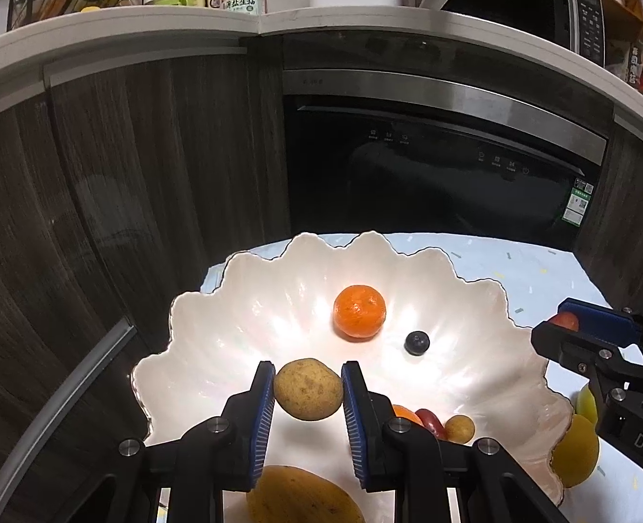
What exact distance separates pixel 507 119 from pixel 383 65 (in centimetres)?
21.3

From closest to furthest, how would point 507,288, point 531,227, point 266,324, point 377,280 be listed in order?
point 266,324
point 377,280
point 507,288
point 531,227

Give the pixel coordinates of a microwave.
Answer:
(539, 0)

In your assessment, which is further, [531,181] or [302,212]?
[302,212]

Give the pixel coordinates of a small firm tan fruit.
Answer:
(308,389)

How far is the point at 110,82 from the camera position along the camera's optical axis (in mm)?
223

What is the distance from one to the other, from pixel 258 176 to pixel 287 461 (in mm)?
524

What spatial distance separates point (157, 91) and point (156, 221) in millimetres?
179

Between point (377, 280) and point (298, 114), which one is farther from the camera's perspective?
point (298, 114)

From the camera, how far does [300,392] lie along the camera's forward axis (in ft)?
0.323

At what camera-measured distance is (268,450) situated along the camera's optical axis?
0.549 ft

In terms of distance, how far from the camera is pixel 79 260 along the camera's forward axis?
0.253 meters

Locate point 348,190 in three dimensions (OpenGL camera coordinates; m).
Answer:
(0.051, 0.137, -0.558)

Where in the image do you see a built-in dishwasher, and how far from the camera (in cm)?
[447, 169], 45.8 cm

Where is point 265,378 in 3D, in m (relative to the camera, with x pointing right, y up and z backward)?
(-0.020, -0.042, -0.100)

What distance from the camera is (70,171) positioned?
21.6cm

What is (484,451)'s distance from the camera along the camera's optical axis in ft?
0.192

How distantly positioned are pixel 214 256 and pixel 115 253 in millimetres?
210

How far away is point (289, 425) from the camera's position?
18.5 centimetres

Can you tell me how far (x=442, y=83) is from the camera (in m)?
0.376
